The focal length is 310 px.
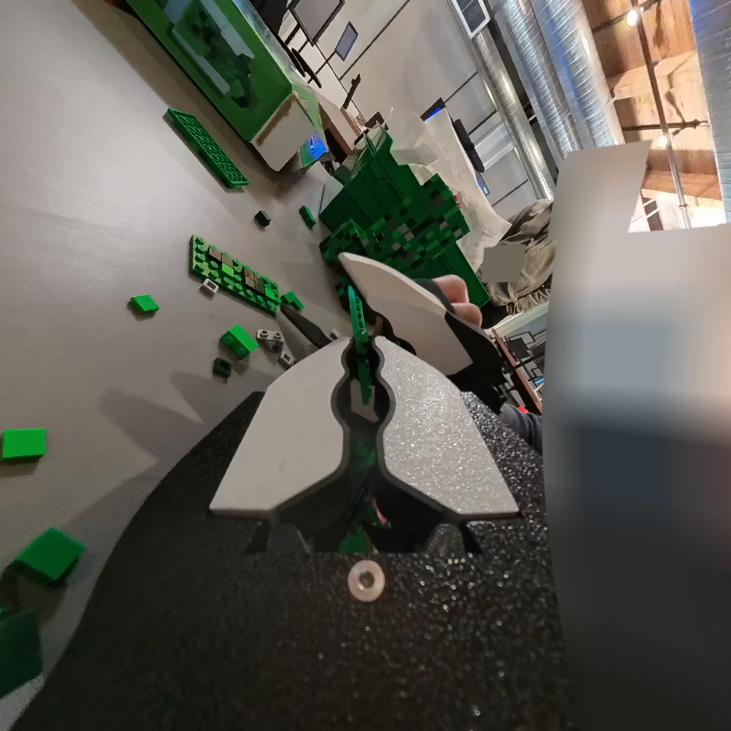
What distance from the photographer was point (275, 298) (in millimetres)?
224

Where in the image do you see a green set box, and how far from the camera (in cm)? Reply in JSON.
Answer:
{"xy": [215, 50], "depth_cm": 29.6}

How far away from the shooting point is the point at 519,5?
3680 millimetres

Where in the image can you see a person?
(527,252)

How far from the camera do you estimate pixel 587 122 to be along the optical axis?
3753 mm

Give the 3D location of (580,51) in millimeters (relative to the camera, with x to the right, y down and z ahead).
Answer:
(2306, -3369, 3360)

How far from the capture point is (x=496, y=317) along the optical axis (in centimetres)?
184.4

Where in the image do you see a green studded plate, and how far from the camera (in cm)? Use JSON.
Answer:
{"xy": [358, 324], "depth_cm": 13.5}

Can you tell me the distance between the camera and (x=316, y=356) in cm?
11.0

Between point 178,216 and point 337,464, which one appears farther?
point 178,216

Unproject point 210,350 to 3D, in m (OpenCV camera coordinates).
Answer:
(-0.078, -0.007, 0.157)

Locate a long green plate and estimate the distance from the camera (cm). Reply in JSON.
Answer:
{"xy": [207, 147], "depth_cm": 25.3}

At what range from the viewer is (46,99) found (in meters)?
0.15

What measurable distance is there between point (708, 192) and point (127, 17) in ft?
17.00

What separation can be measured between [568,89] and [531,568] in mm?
5388

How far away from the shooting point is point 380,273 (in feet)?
0.44

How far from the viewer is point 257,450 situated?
0.248ft

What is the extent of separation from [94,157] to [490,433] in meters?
0.23

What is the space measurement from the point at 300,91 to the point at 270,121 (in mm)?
66

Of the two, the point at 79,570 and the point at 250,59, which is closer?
the point at 79,570

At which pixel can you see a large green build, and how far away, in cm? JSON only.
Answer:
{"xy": [393, 215], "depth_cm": 31.8}

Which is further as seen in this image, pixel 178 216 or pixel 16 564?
pixel 178 216

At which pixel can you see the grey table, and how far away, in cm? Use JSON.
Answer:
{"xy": [69, 232], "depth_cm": 12.8}
